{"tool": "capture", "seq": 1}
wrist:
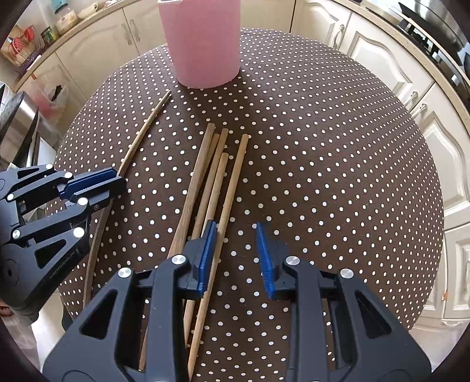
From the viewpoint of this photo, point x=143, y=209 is 5.2 inches away.
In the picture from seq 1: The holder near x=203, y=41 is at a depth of 4.8 inches.
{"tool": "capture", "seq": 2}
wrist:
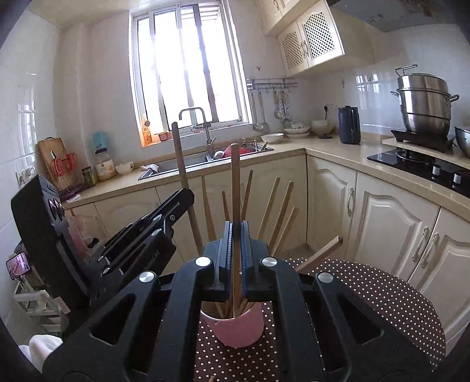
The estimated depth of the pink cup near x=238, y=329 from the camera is 6.4 inches.
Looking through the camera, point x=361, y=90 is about 38.8 inches away.
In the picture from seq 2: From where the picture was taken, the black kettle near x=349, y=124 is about 35.1 inches away.
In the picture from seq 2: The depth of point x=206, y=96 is 56.6 inches.
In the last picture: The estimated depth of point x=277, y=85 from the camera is 55.9 inches.
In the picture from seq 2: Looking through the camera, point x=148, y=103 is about 52.6 inches away.
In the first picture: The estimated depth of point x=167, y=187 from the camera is 5.5 inches.
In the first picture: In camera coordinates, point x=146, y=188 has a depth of 5.5 inches.
